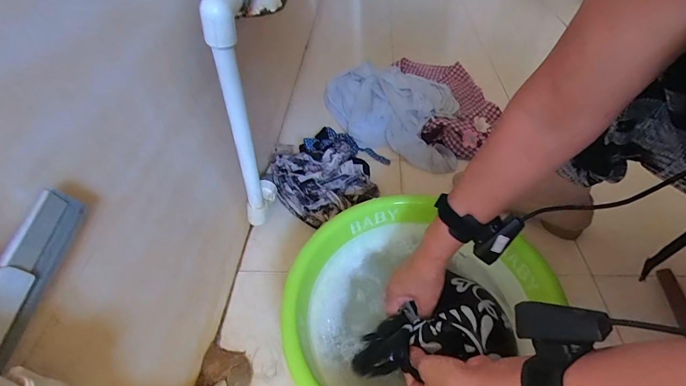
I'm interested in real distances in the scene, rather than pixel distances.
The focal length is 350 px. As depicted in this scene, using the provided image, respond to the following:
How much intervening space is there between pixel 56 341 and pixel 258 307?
312 millimetres

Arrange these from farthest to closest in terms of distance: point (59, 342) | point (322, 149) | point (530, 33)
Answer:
point (530, 33) > point (322, 149) > point (59, 342)

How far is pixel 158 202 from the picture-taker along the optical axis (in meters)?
0.43

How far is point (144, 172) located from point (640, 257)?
0.73 meters

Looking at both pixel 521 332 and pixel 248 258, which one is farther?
pixel 248 258

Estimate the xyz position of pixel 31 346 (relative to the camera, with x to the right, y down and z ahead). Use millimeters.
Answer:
(-226, 113, 257)

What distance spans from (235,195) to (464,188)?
1.303 ft

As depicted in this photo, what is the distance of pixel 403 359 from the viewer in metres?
0.43

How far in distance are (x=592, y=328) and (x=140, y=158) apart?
468mm

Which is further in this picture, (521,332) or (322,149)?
(322,149)

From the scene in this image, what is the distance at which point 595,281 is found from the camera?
1.861 feet

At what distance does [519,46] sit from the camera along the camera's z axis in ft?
6.16

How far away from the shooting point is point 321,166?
0.71 meters

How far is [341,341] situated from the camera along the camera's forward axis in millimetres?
475

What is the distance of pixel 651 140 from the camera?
398 millimetres

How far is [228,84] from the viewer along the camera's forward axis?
465mm

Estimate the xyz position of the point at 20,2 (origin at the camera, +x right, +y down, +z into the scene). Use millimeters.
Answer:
(-236, -140, 268)

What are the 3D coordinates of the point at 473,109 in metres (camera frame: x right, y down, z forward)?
(0.331, -0.209, 0.890)

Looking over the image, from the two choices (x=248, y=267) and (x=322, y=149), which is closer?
(x=248, y=267)

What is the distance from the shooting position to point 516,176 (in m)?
0.36

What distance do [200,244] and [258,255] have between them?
14.5 cm

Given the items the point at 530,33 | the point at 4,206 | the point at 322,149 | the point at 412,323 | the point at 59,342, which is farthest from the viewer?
the point at 530,33

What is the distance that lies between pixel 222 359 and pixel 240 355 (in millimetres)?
24
